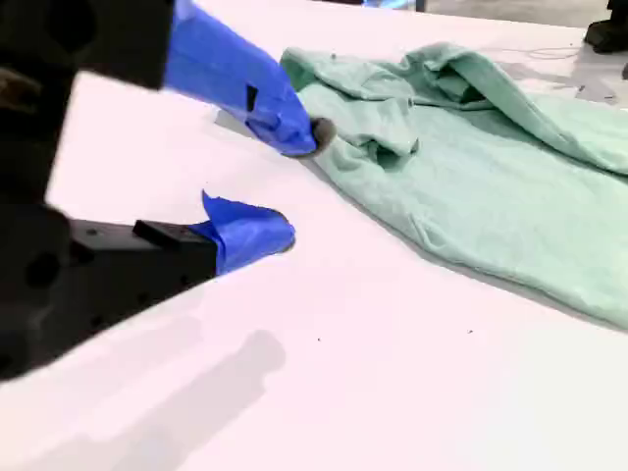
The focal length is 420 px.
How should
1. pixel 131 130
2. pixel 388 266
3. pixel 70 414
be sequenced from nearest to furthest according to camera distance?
pixel 70 414 → pixel 388 266 → pixel 131 130

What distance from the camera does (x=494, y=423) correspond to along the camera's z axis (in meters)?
0.127

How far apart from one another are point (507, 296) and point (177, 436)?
127 mm

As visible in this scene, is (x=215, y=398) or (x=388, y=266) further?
(x=388, y=266)

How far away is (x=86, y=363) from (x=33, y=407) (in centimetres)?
1.8

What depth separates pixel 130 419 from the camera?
0.422 feet

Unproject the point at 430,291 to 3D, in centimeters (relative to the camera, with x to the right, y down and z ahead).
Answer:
(3.8, 2.9, 17.1)

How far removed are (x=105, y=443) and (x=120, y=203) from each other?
138mm

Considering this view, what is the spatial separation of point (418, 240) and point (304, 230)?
5.5 centimetres

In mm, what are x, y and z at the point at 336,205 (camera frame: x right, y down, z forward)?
(0, -13, 223)

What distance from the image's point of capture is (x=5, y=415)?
0.130 m

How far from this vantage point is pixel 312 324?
157 mm

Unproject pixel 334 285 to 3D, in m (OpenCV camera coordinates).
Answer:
(-0.001, 0.027, 0.174)

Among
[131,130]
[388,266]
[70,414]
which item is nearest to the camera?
[70,414]

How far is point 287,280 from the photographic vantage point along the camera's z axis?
177mm

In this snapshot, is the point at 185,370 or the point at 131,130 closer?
the point at 185,370

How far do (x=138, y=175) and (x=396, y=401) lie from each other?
20.0cm

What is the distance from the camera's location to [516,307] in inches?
6.46

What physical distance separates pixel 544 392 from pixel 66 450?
0.465ft

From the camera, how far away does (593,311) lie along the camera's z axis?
161mm

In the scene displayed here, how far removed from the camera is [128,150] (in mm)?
276

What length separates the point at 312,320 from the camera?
0.159 meters

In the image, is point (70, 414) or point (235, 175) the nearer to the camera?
point (70, 414)
